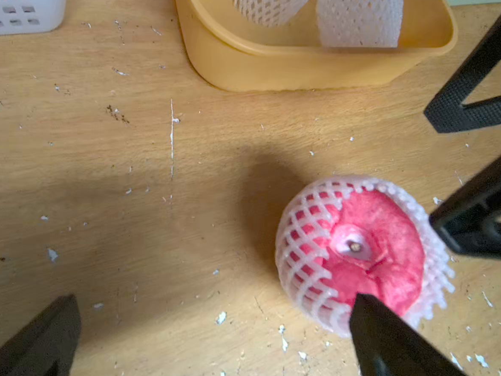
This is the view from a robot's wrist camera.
- Say the move that gets the fingers lined up with the tub @ (234, 67).
- 17 millimeters to the right; 44 millimeters up
- How far in front of the tool tip does the tub @ (234, 67) sit along the gripper's pointing direction, ignoring sideways offset?
- 141 millimeters
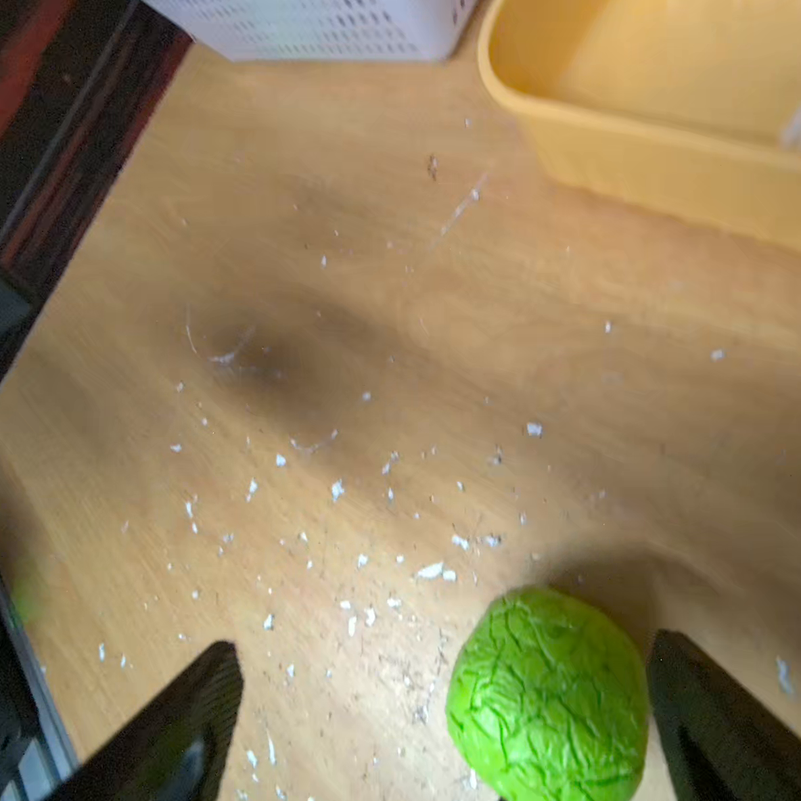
- Say the move that gets the fingers lined up with the apple @ (548, 701).
- 32 millimeters to the right; 45 millimeters down
- How far in front of the tool tip does the apple @ (548, 701) sit along the gripper's pointing direction, ignoring sideways offset?
- 20 millimeters
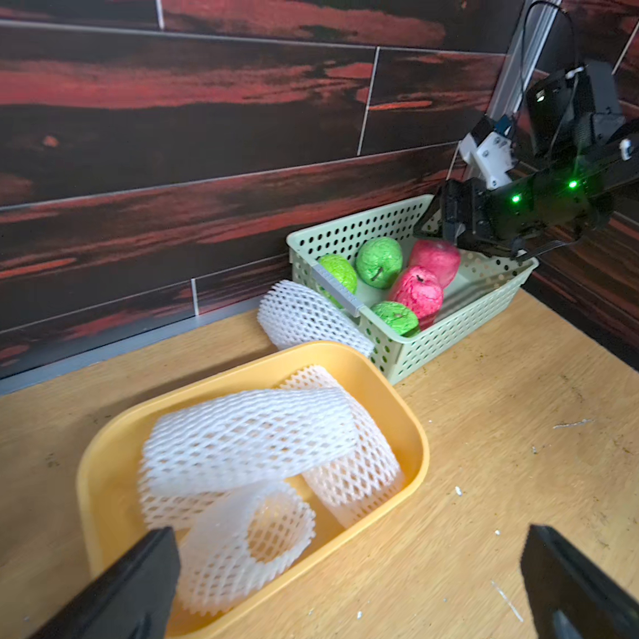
- How far in front of the tool tip does the yellow tray @ (113, 499) sit along the gripper's pointing direction, ignoring sideways offset?
- 135 millimeters
